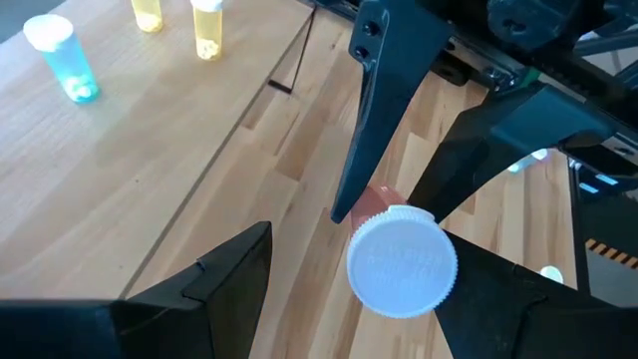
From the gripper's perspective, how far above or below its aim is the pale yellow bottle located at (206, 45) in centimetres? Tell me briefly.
Roughly 7.3 centimeters up.
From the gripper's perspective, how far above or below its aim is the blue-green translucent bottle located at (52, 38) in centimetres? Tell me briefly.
Roughly 7.2 centimeters up.
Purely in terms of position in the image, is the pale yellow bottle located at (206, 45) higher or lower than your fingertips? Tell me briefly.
In the image, the pale yellow bottle located at (206, 45) appears higher than the fingertips.
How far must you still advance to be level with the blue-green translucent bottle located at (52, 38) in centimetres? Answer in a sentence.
I'd say 12.8 centimeters.
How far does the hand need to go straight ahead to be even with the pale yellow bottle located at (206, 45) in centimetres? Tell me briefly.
About 22.2 centimeters along the axis.
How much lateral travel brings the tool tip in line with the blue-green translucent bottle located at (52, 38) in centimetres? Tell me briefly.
18.4 centimeters to the left, approximately.
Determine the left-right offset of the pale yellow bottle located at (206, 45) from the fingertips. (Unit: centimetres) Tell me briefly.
11.6 centimeters to the left, approximately.
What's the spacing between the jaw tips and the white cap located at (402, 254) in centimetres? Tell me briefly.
Roughly 3.7 centimeters.
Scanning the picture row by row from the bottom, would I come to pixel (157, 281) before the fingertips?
Yes.
